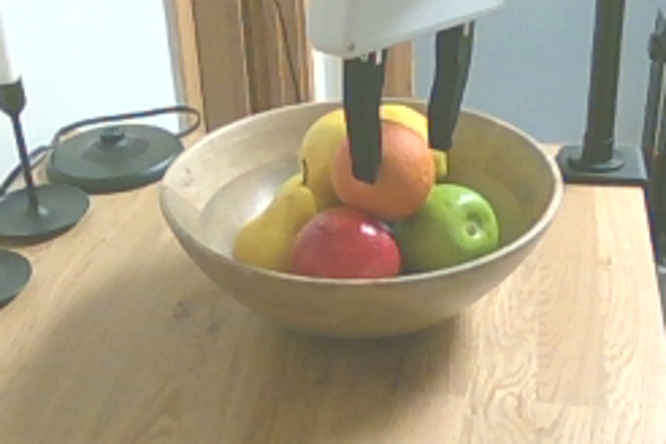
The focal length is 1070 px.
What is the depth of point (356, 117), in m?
0.73
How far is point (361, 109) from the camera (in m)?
0.72
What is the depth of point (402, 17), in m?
0.70
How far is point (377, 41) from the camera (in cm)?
68.8
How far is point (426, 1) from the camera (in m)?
0.72
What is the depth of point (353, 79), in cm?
71.7
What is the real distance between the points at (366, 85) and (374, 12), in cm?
5.4
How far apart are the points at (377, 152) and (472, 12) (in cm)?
12.7
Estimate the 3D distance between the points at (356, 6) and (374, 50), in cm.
4.8
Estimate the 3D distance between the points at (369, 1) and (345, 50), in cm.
3.4
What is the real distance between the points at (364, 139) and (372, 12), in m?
0.10
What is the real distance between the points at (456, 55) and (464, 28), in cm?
2.0
